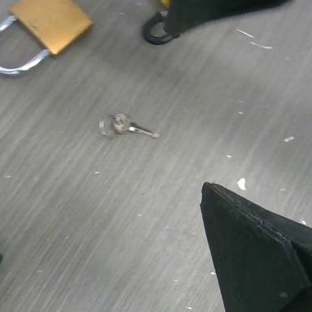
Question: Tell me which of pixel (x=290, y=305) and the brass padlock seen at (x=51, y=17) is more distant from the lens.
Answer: The brass padlock seen at (x=51, y=17) is farther.

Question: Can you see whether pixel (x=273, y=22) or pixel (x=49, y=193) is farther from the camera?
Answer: Pixel (x=273, y=22).

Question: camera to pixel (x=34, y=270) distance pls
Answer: Roughly 28.8 cm.

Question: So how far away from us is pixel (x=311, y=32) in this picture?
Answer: Depth: 38.6 cm.

